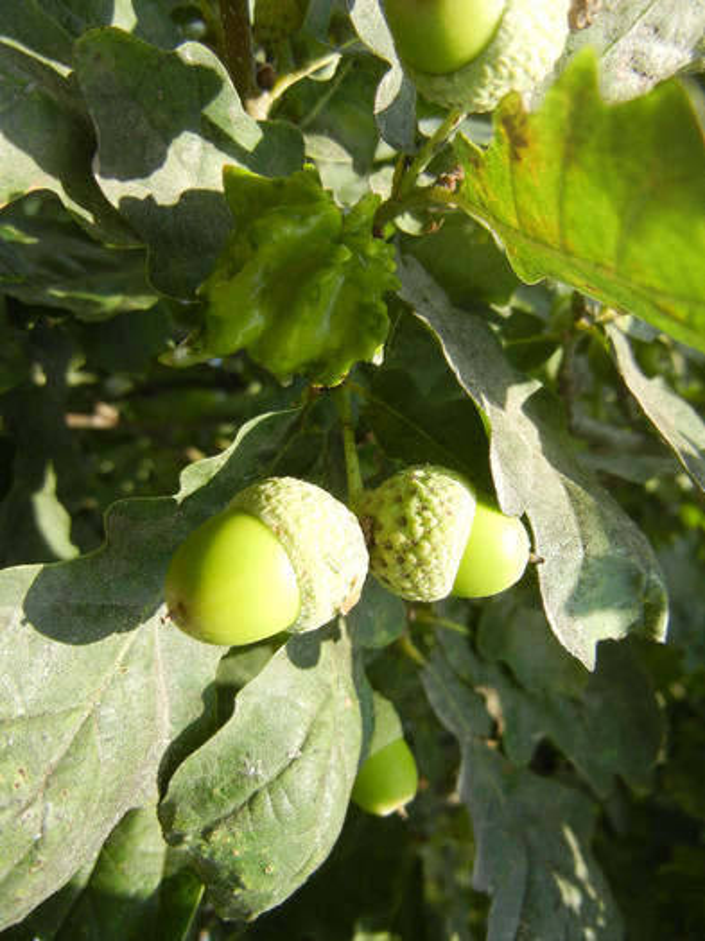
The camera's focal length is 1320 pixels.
(1) Let's figure out how wide the dark green leaf at pixel [173, 147] is. Give it in inches.
Solution: 1.3 in
(2) Determine whether the cluster of acorn is narrower than 5 in. (Y/N)
Solution: Y
(3) How long is the acorn cap at pixel [313, 543] from one end to the other (inches)?
Solution: 0.8 in
